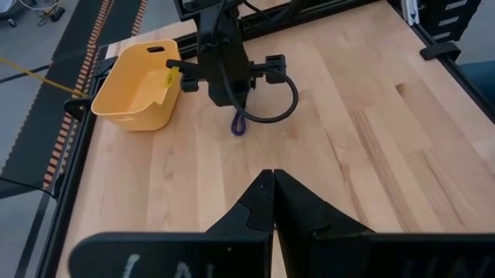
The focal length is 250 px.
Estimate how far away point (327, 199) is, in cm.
36.2
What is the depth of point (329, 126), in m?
0.423
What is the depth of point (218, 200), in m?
0.404
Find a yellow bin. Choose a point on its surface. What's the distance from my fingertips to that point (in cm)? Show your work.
Where the fingertips would meet: at (272, 184), depth ~ 11.0 cm
Yellow bin: at (134, 100), depth ~ 58.4 cm
Forward = object depth - fingertip depth = 58.4 - 11.0 = 47.4 cm
Right of the fingertips ~ -27.8 cm
Down from the fingertips ~ -11.6 cm
Distance = sqrt(forward**2 + right**2 + down**2) = sqrt(47.4**2 + (-27.8)**2 + (-11.6)**2) = 56.2 cm
